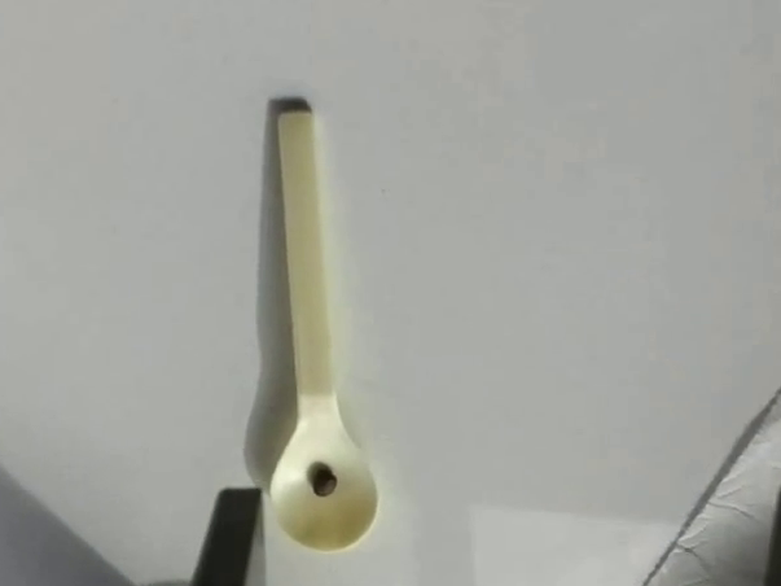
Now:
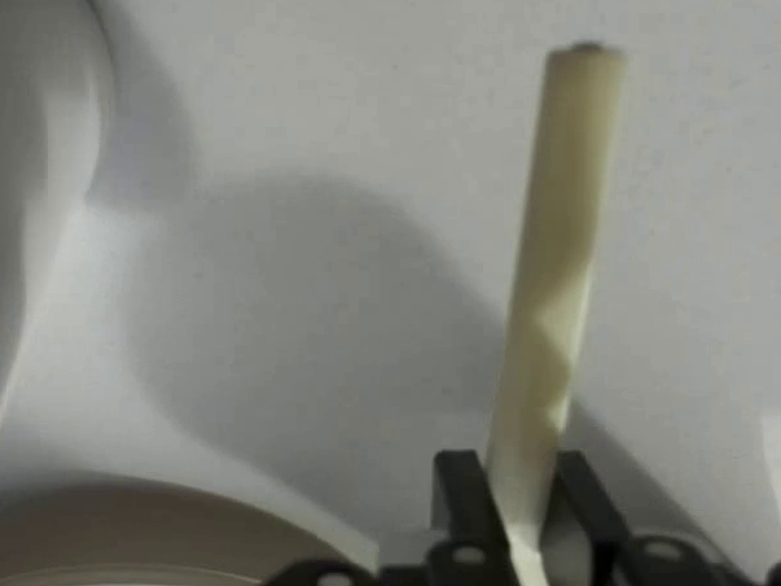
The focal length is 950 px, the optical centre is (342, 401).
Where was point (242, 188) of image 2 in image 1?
out of view
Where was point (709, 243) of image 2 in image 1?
[101, 395]
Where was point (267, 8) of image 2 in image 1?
out of view
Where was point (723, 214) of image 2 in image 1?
[105, 377]
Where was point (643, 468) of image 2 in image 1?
[101, 556]
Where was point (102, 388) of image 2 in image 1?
out of view
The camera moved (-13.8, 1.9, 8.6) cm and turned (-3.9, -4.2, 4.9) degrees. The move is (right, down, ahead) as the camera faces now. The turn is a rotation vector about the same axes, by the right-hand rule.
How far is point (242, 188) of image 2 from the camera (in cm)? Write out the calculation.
Match in image 1: out of view, so can't triangulate
Depth by eye ≈ 21.5 cm
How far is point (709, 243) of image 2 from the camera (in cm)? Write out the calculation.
Match in image 1: (101, 395)
Lens distortion: small
Without the rotation = (101, 395) rotated by (3.9, 4.2, -4.9) degrees = (171, 348)
Disparity in x = 171 − 709 = -538 px
Pixels from centre = 171 − 342 = -171 px
Depth = (focal length × move right − pixels from centre × move ahead) / disparity = (950 × (-13.8) − (-171) × 8.6) / (-538) = (-13110 − (-1470.6)) / (-538) = -11639.4 / (-538) = 21.6 cm
